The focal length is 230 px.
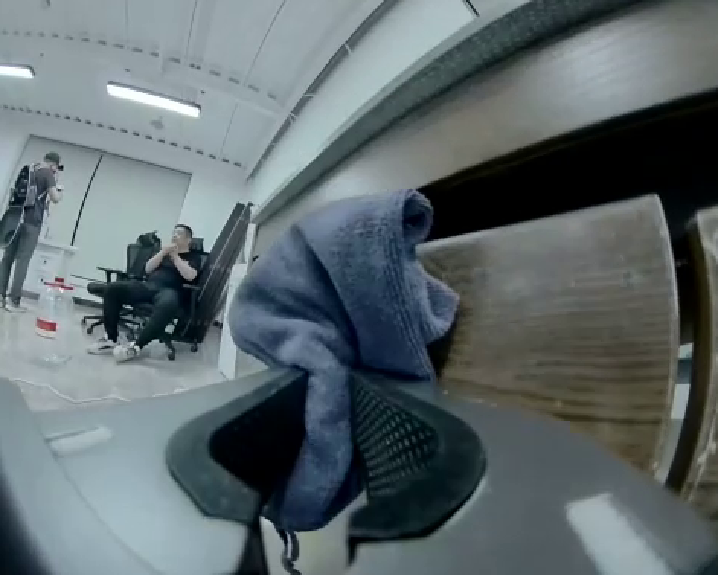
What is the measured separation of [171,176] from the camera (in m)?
2.57

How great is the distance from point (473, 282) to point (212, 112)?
10.824 ft

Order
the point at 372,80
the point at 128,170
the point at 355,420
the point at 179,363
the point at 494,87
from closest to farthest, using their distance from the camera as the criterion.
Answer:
the point at 494,87, the point at 355,420, the point at 372,80, the point at 179,363, the point at 128,170

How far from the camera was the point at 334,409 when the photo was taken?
10.0 cm

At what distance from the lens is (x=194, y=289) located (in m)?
1.52

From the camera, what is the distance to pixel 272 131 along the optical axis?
87.17 inches

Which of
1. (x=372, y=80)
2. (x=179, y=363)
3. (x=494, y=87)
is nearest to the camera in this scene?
(x=494, y=87)

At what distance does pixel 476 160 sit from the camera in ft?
0.24

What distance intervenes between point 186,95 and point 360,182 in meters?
3.16

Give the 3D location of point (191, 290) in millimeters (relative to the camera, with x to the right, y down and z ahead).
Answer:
(-1323, 55, 1542)

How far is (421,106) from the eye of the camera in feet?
0.31

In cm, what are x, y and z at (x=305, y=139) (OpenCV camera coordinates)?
(-43.7, -125.1, 165.5)

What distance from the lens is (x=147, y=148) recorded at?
2.21 m

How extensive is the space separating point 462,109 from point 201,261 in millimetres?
2360

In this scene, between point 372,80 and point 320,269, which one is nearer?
point 320,269

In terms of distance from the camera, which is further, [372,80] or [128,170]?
[128,170]

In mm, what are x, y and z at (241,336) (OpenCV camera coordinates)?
(-63, 28, 114)

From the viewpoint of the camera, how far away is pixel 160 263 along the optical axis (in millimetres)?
1525

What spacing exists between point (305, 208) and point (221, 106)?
301.2 centimetres

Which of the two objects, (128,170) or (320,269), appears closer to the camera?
(320,269)

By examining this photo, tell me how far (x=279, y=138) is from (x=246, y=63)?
3.272ft

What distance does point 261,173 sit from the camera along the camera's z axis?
277.9 cm

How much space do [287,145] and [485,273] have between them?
257.3cm
